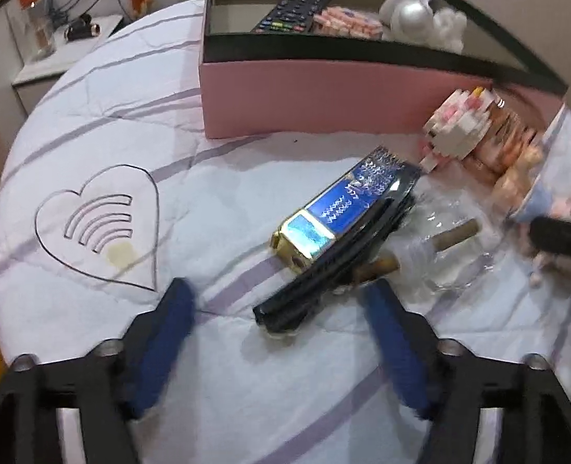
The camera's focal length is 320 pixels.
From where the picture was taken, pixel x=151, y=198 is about 13.6 cm away.
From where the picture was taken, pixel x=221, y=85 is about 13.8 cm away.
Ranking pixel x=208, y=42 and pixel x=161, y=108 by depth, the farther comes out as pixel x=161, y=108.
